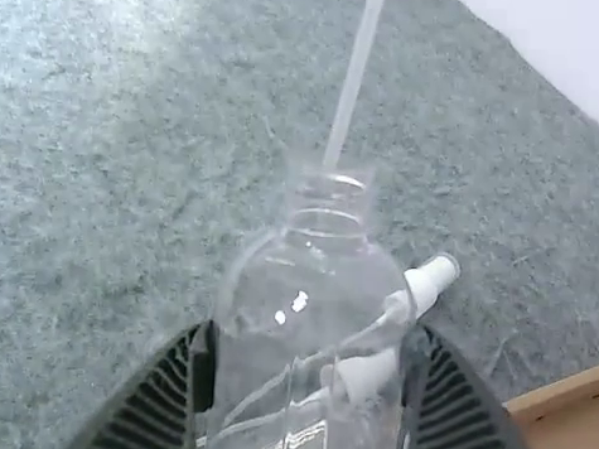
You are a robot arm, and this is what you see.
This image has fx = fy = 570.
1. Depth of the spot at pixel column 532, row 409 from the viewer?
About 225 mm
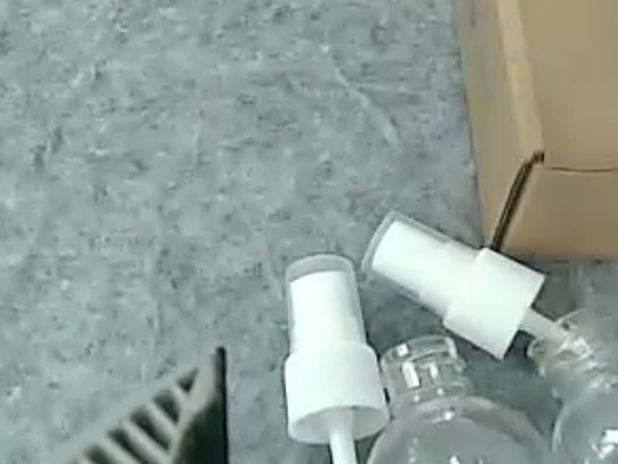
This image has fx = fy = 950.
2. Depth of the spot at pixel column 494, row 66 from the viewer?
About 228 mm
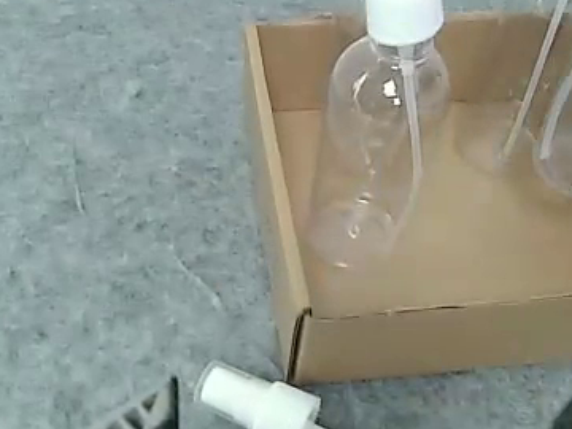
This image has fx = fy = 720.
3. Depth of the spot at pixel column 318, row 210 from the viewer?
About 300 mm
